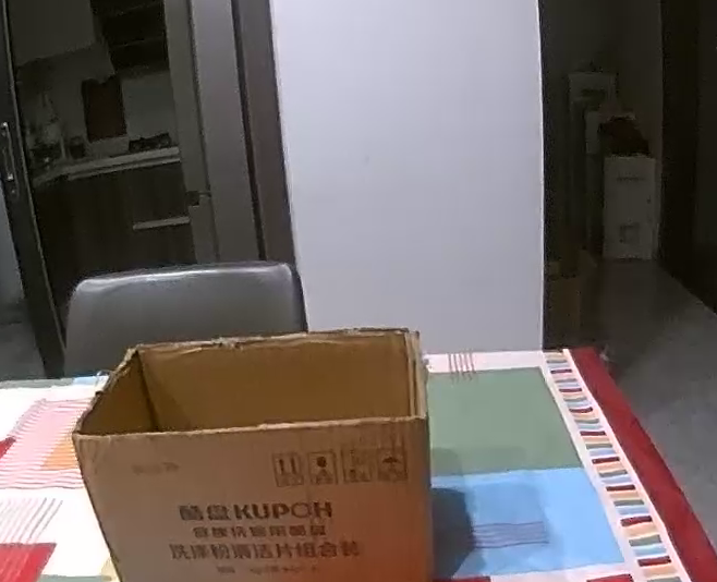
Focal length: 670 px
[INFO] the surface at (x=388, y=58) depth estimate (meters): 1.45
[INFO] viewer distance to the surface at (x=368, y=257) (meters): 1.61
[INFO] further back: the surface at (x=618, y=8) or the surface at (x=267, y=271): surface at (x=618, y=8)
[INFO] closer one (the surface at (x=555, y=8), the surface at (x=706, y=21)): surface at (x=706, y=21)
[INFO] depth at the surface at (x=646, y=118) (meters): 3.42
